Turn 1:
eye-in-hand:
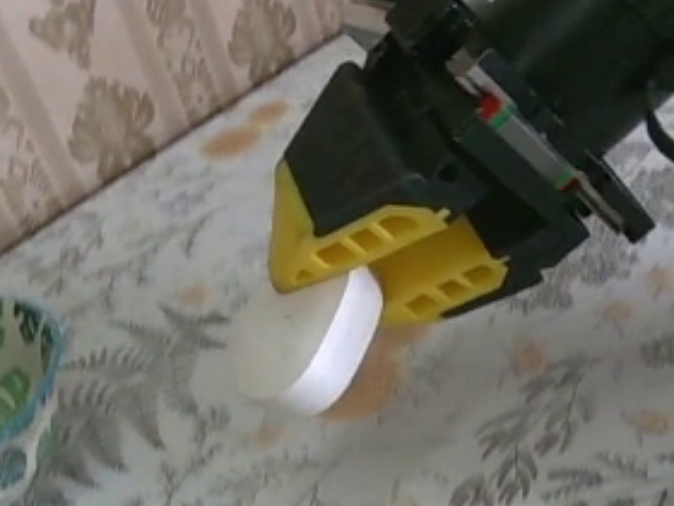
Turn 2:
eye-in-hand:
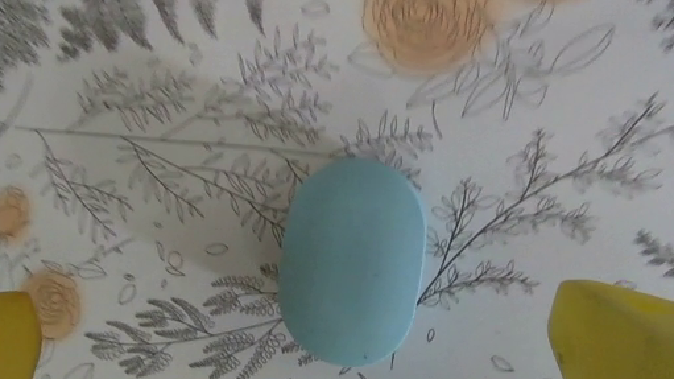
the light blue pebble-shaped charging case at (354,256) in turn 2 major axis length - 6 centimetres.
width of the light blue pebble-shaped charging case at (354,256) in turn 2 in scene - 4 centimetres.
